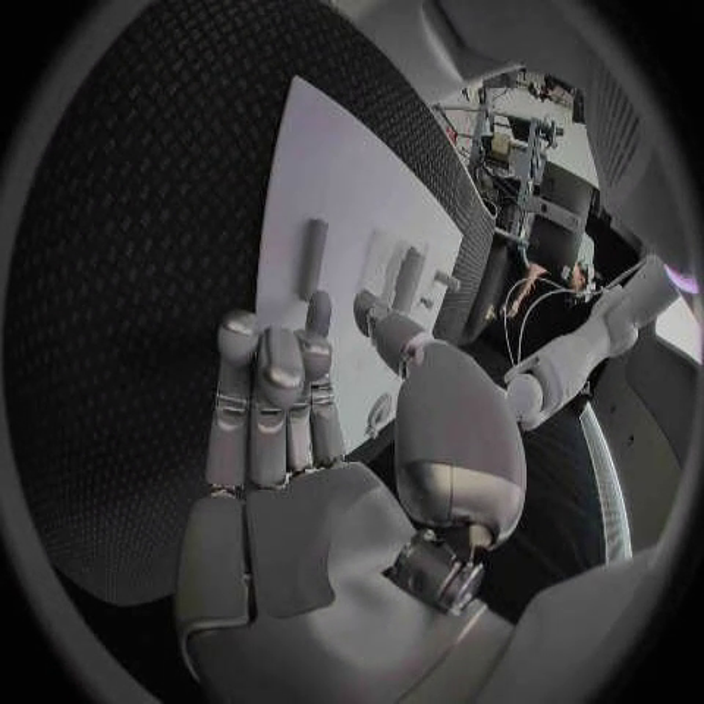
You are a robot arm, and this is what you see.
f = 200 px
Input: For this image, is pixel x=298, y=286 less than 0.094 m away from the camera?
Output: No
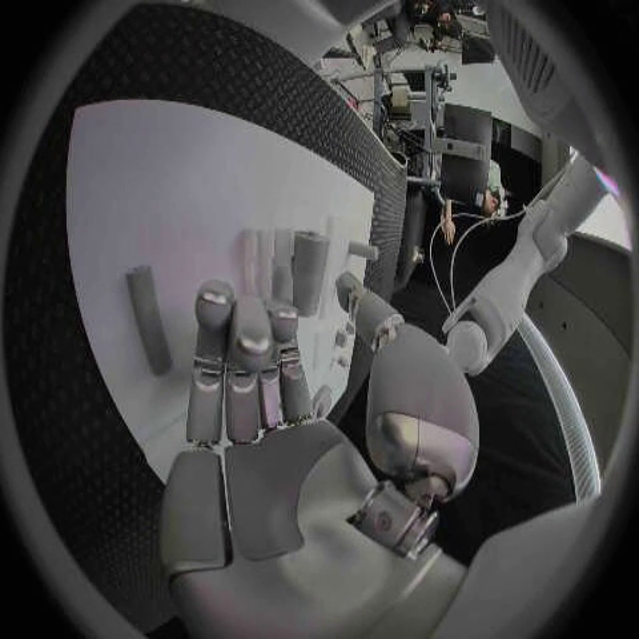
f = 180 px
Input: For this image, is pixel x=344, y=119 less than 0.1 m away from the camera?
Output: No
